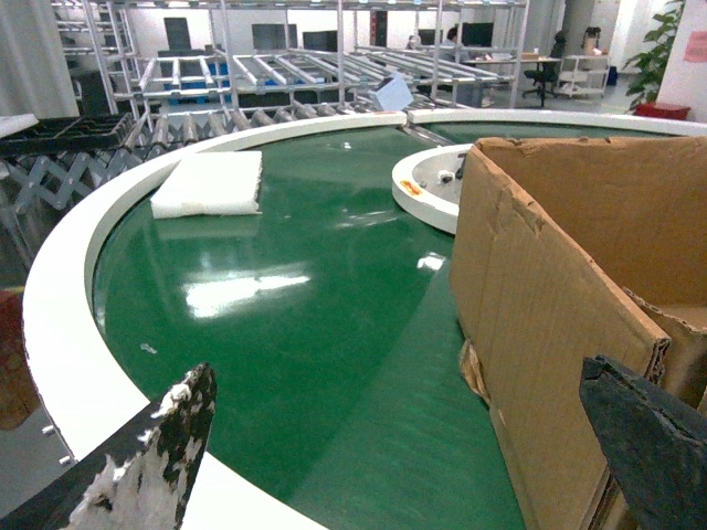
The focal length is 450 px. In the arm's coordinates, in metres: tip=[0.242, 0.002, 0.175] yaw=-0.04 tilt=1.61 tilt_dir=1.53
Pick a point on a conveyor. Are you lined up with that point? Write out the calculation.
Conveyor: pixel (299, 310)
Going straight down, the gripper lands: below the image
Offset right in the image ≈ -0.088 m
Offset up in the image ≈ 0.372 m
Image right, in the arm's axes = (cos(yaw), sin(yaw)) = (cos(-0.04), sin(-0.04)) = (0.999, -0.040)
Image up, in the arm's axes = (-sin(yaw), cos(yaw)) = (0.040, 0.999)
Move = offset right × image right + offset up × image up = -0.088 × (0.999, -0.040) + 0.372 × (0.040, 0.999) = (-0.073, 0.375) m
Goal = tip + move = (0.242, 0.002) + (-0.073, 0.375) = (0.169, 0.377) m
Distance to move = √((-0.073)² + 0.375²) = 0.382 m
Lined up (within 0.02 m)? 0.382 ≥ 0.02, so no
